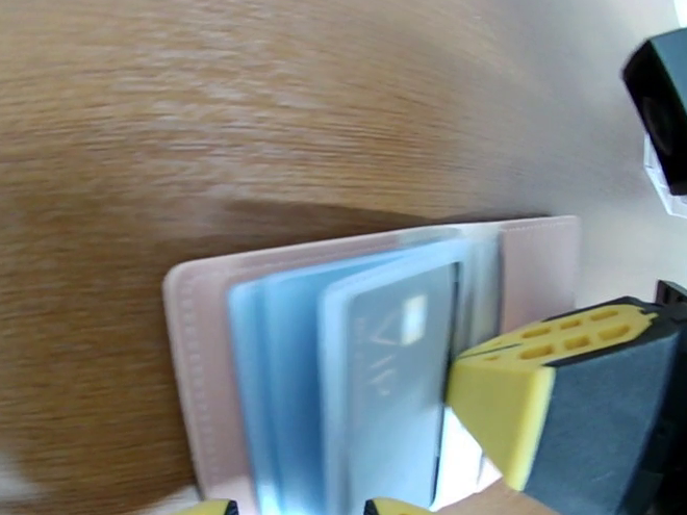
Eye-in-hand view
Prompt: Turning the image 90 degrees clockwise, in which half would the card holder located at [197, 382] land, top or bottom?
Response: top

Prompt: Does the left side of the frame lie nearer to the card holder located at [197, 382] than the right side does?
Response: yes

